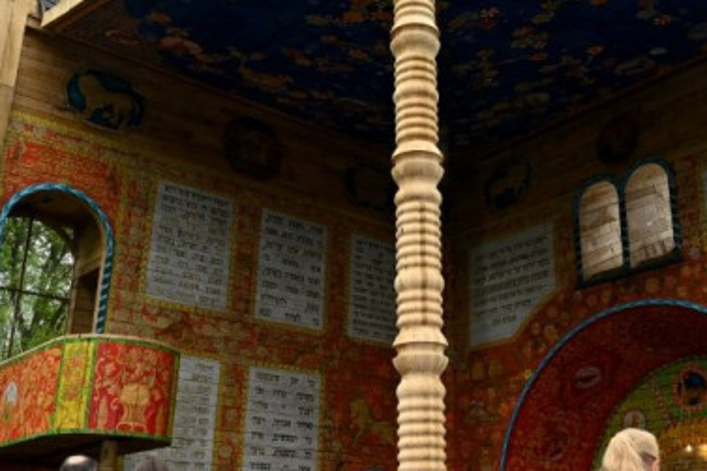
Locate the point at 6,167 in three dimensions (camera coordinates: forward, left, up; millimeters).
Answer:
(10677, 3763, 739)

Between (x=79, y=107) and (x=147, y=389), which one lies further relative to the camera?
(x=79, y=107)

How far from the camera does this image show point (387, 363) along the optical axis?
13292 mm

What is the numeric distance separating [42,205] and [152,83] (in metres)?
2.01

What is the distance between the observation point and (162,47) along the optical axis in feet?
38.2

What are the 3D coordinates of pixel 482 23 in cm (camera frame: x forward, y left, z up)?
(1098, -153, 251)

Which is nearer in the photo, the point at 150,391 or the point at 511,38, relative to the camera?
the point at 150,391

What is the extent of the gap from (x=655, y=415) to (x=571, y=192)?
125 inches

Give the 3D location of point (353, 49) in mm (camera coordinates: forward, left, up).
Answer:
(11707, -11, 2309)

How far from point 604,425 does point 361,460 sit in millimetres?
3369

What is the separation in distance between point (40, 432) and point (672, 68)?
8.40 m

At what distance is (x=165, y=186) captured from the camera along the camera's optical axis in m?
11.9

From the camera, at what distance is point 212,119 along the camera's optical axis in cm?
1257

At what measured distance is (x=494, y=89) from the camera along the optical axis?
12.4m

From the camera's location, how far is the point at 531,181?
522 inches

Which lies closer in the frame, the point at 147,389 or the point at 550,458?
the point at 147,389

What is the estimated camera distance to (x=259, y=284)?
40.6ft

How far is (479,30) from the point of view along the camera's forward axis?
11160 millimetres

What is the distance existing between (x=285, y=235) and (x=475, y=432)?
12.4 feet

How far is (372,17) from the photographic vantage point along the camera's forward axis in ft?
36.1

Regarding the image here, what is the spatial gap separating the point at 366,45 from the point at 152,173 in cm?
307
